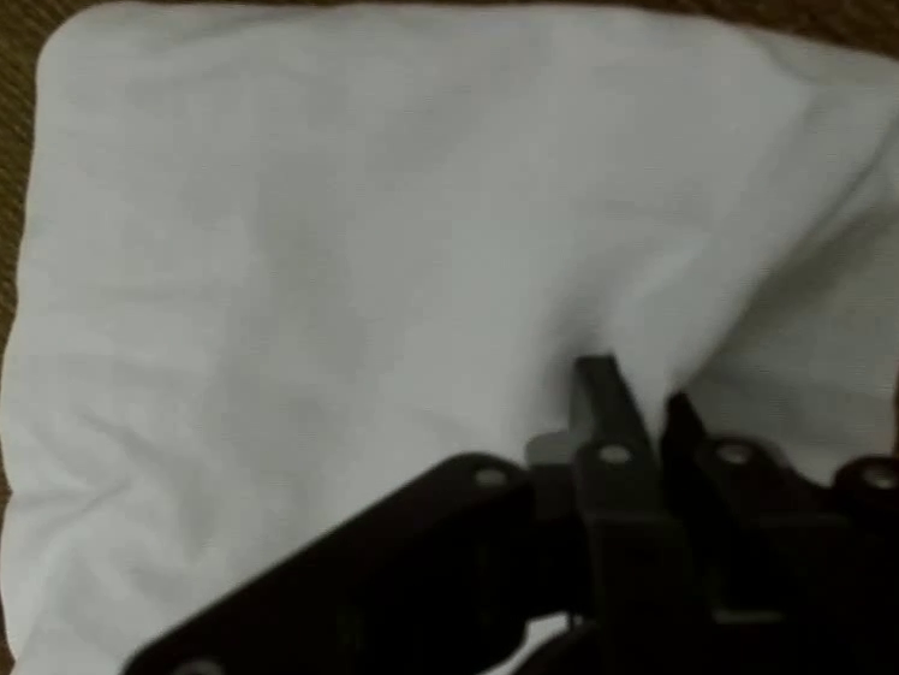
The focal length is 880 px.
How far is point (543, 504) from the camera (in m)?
0.124
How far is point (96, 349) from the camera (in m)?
0.204
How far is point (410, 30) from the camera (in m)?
0.184
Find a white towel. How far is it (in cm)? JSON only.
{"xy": [380, 203], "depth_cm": 18.9}
